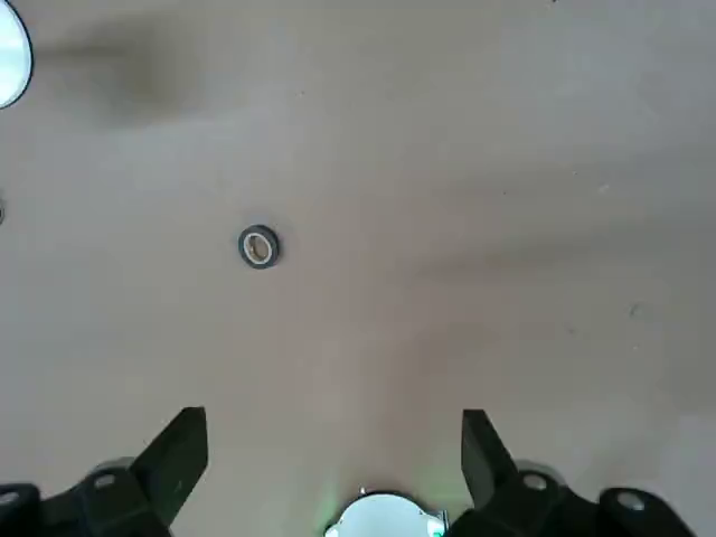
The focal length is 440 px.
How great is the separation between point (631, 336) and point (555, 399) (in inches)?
5.35

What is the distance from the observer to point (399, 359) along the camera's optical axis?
609 mm

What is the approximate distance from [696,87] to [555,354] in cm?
36.2

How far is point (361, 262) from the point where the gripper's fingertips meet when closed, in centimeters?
41.8

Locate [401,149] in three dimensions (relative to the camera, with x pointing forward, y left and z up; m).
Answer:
(0.527, -0.050, 0.152)

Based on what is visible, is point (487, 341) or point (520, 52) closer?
point (520, 52)

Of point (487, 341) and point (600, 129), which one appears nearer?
point (600, 129)

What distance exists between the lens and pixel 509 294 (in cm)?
57.8

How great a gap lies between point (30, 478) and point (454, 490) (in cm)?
67.3

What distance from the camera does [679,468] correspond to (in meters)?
0.649

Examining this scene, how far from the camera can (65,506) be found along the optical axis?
9.5 centimetres

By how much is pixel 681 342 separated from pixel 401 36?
1.797ft

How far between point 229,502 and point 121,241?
1.448 ft

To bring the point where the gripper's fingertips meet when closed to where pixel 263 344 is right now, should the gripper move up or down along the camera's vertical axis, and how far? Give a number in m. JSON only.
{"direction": "down", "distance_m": 0.046}

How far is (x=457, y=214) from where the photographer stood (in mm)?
548

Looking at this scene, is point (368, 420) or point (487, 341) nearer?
point (487, 341)

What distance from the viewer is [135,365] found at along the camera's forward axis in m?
0.623

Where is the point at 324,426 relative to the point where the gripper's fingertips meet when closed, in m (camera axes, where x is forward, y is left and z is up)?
(0.488, 0.044, -0.176)

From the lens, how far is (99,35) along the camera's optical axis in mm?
498

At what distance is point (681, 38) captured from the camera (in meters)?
0.484

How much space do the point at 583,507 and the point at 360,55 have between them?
1.663 ft

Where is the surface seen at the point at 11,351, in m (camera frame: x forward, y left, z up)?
(0.623, 0.504, -0.112)

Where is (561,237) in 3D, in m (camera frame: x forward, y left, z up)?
(0.554, -0.258, 0.047)

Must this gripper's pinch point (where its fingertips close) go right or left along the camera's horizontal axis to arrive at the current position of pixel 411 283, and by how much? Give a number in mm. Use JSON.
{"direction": "right", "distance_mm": 76}

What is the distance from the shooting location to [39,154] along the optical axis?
540 millimetres
